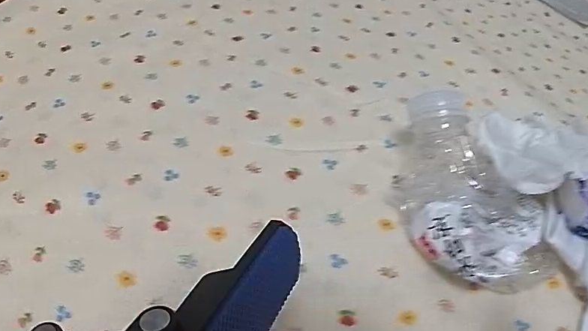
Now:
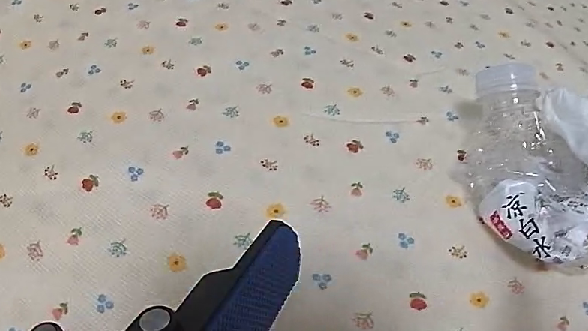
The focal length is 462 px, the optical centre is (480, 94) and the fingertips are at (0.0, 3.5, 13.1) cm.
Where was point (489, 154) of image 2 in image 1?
[420, 179]
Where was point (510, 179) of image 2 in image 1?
[436, 201]
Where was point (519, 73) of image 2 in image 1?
[448, 99]
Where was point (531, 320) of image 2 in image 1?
out of view
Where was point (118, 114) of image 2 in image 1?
[79, 144]
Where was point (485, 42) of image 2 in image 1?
[429, 71]
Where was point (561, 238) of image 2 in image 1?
[489, 258]
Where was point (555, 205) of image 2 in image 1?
[483, 226]
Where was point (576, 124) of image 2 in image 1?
[506, 147]
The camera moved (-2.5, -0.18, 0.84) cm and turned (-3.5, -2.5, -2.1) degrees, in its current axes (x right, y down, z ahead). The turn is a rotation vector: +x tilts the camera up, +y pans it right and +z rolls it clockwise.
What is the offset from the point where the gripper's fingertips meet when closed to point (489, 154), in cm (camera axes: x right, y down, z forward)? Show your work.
Same point in image 1: (420, 179)
Lens distortion: small
With the camera's turn undone = (420, 179) rotated by (3.5, 2.5, 2.1) degrees = (438, 148)
Disparity in x = 438 - 489 = -51 px
Pixels from centre = 438 - 480 = -42 px
Depth = (focal length * move right - pixels from centre * move ahead) / disparity = (462 * (-2.5) - (-42) * 0.84) / (-51) = (-1155 - (-35.28)) / (-51) = -1119.72 / (-51) = 22.0 cm
Right of the camera = (x - centre x) * depth / focal length = (489 - 480) * 22.0 / 462 = 0.4 cm
Down from the camera = (y - centre y) * depth / focal length = (154 - 94) * 22.0 / 462 = 2.9 cm
Offset = (right, down, depth) - fingertips = (0.4, 2.9, 22.0) - (0.0, 3.5, 13.1) = (0.4, -0.6, 8.9) cm
Between the fingers? no
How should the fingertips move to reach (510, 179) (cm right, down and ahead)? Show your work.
Same point in image 1: (436, 201)
Lens distortion: small
With the camera's turn undone = (436, 201) rotated by (3.5, 2.5, 2.1) degrees = (453, 170)
Disparity in x = 453 - 510 = -57 px
Pixels from centre = 453 - 480 = -27 px
Depth = (focal length * move right - pixels from centre * move ahead) / disparity = (462 * (-2.5) - (-27) * 0.84) / (-57) = (-1155 - (-22.68)) / (-57) = -1132.32 / (-57) = 19.9 cm
Right of the camera = (x - centre x) * depth / focal length = (510 - 480) * 19.9 / 462 = 1.3 cm
Down from the camera = (y - centre y) * depth / focal length = (179 - 94) * 19.9 / 462 = 3.7 cm
Offset = (right, down, depth) - fingertips = (1.3, 3.7, 19.9) - (0.0, 3.5, 13.1) = (1.3, 0.2, 6.8) cm
Between the fingers? no
